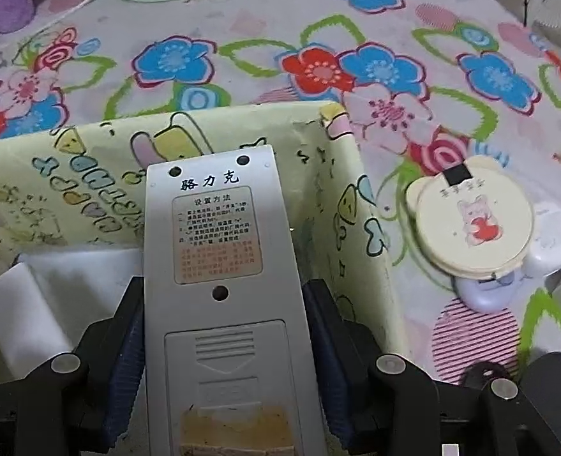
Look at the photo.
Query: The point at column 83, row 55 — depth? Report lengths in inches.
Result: around 12.4 inches
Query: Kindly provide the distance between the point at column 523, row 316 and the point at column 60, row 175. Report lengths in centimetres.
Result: around 24.9 centimetres
